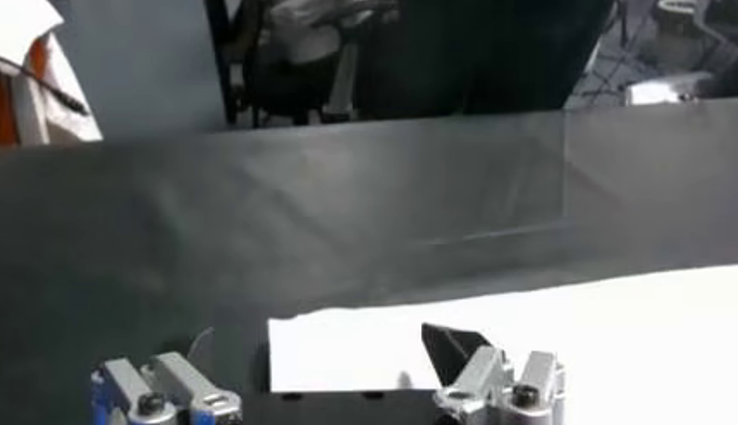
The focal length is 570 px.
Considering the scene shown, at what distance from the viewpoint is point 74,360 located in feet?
0.749

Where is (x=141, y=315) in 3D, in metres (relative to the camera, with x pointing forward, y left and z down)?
(0.253, 0.106, 0.048)

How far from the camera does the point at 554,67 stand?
936mm

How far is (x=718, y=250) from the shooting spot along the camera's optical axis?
0.327 m

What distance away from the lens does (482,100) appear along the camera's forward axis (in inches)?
39.45

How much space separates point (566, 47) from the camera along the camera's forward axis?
36.05 inches

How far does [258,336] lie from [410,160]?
18.3 centimetres

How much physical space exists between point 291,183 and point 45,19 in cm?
69.0

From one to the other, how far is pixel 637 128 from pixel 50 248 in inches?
16.33

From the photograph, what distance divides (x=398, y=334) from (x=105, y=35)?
11.541 ft

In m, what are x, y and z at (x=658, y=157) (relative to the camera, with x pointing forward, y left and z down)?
(0.412, -0.196, -0.038)

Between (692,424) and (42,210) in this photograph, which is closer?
(692,424)

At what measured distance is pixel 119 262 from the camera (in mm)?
282

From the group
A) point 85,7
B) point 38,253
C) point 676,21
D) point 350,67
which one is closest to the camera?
point 38,253

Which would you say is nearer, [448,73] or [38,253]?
[38,253]

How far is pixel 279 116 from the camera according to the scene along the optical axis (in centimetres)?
155.2

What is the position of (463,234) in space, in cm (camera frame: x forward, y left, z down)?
(32.3, -5.1, 1.2)

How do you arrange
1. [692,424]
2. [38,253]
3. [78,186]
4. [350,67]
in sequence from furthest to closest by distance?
[350,67]
[78,186]
[38,253]
[692,424]

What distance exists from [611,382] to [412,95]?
909 mm

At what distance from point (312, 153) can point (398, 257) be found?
121 millimetres

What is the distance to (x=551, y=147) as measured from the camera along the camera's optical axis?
16.50 inches

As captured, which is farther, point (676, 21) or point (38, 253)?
point (676, 21)

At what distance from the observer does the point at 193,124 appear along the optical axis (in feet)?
7.376
